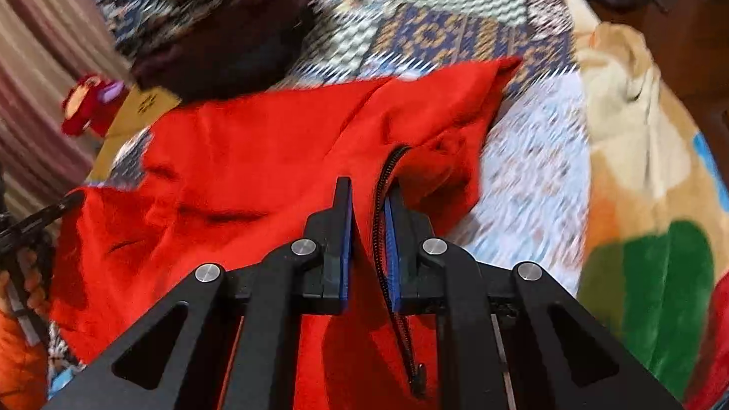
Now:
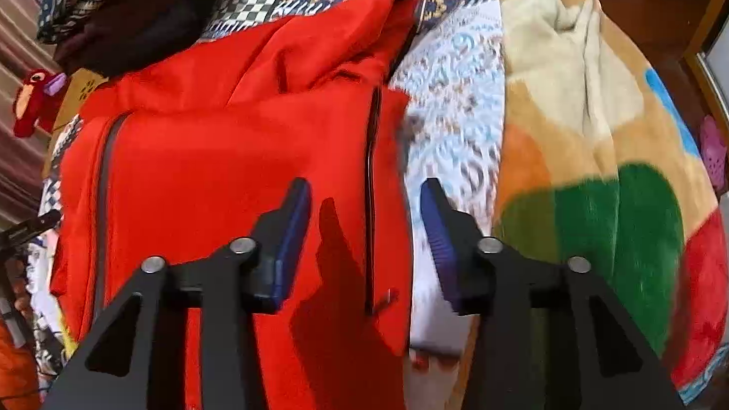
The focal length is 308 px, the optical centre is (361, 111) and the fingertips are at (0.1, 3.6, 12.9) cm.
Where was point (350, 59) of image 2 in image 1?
[453, 125]
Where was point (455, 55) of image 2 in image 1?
[546, 124]
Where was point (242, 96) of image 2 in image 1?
[345, 149]
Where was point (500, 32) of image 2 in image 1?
[583, 104]
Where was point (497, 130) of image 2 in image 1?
[585, 193]
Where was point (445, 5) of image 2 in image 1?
[526, 70]
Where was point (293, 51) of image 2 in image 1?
[398, 112]
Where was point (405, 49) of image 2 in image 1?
[496, 112]
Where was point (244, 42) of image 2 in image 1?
[345, 94]
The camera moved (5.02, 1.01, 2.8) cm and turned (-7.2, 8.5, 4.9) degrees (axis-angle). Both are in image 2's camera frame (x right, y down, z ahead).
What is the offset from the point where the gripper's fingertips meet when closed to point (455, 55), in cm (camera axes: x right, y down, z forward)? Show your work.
Same point in image 1: (546, 124)
Lens distortion: too large to triangulate
Estimated depth ~ 21.2 cm
Right of the camera ~ 6.8 cm
Down from the camera ~ -4.1 cm
Offset = (right, down, depth) - fingertips = (6.8, -4.1, 21.2) - (0.1, 3.6, 12.9) = (6.7, -7.7, 8.3) cm
If I closed now, would that point be between the fingertips? no
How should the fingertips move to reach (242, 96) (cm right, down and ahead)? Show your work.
Same point in image 1: (345, 149)
Lens distortion: too large to triangulate
Estimated depth ~ 24.1 cm
Right of the camera ~ -9.8 cm
Down from the camera ~ -1.3 cm
Offset = (right, down, depth) - fingertips = (-9.8, -1.3, 24.1) - (0.1, 3.6, 12.9) = (-9.9, -4.9, 11.2) cm
If I closed now, would that point be between the fingertips? no
